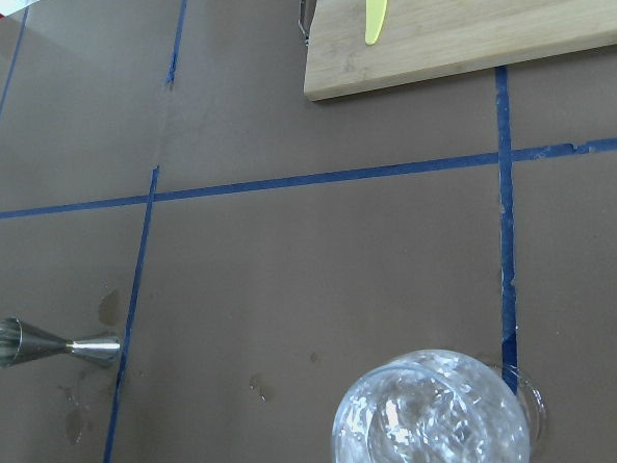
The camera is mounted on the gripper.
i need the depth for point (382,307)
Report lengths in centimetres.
40.8 centimetres
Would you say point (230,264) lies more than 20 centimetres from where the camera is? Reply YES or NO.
YES
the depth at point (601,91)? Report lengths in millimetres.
365 millimetres
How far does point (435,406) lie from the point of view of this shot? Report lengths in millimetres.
184 millimetres
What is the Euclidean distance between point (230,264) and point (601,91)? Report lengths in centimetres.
36.4 centimetres
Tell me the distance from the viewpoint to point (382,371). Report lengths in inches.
7.7 inches
